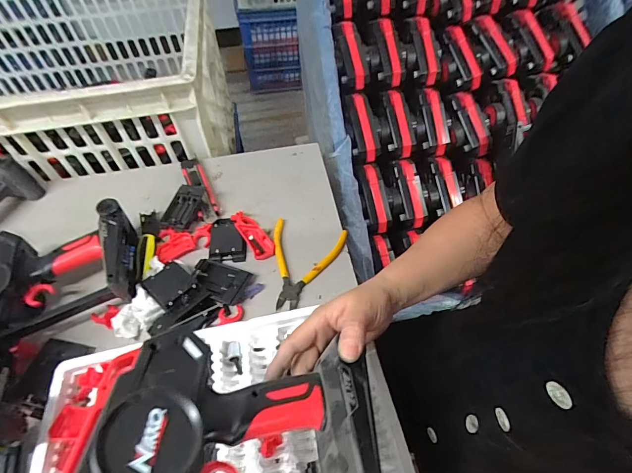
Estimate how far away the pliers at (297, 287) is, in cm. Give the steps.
Edge pixels: (280, 217), (280, 310)
Physical size across the line of sight ≈ 12.9 cm
Size in pixels = 310 − 217 = 93 px
Focal length ≈ 360 px
Depth = focal length × physical size / size in pixels = 360 × 12.9 / 93 = 49.9 cm
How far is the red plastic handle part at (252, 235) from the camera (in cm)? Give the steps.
Edge pixels: (239, 211), (268, 258)
Physical size across the line of sight ≈ 8.2 cm
Size in pixels = √((268 − 239)² + (258 − 211)²) = 55 px
Depth = focal length × physical size / size in pixels = 360 × 8.2 / 55 = 53.7 cm
